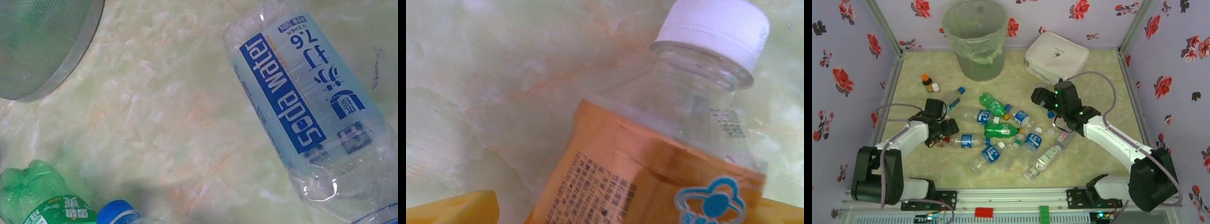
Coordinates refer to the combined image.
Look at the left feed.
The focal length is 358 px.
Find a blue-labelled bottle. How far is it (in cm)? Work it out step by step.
Location: (312, 111)
Edges: (281, 158), (378, 109)
Size in pixels = √((378 - 281)² + (158 - 109)²) = 109 px
Actual size ≈ 5.4 cm
Depth = focal length · actual size / size in pixels = 358 · 5.4 / 109 = 17.7 cm
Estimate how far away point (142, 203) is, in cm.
29.8
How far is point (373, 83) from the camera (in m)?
0.223
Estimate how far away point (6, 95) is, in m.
0.401
